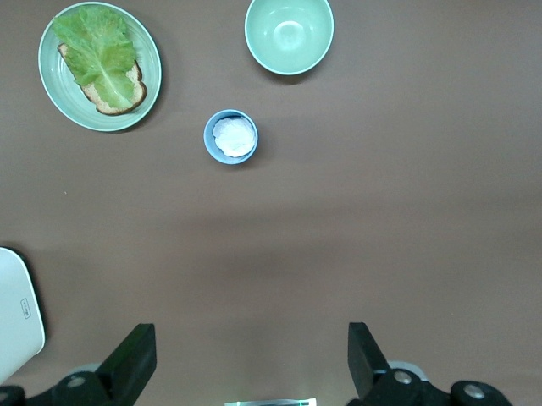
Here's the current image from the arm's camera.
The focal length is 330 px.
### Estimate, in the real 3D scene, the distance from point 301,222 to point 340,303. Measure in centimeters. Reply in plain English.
As the crow flies, point 301,222 to point 340,303 is 18.4 centimeters.

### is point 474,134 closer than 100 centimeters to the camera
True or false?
True.

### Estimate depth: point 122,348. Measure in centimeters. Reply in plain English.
From the viewpoint of this photo, point 122,348 is 12.6 centimeters away.

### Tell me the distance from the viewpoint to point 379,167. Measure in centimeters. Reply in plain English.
Point 379,167 appears at a camera distance of 58.9 centimeters.

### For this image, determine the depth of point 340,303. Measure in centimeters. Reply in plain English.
The camera sees point 340,303 at a depth of 64.6 centimeters.

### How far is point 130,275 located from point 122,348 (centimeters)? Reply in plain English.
As the crow flies, point 130,275 to point 122,348 is 55.9 centimeters.

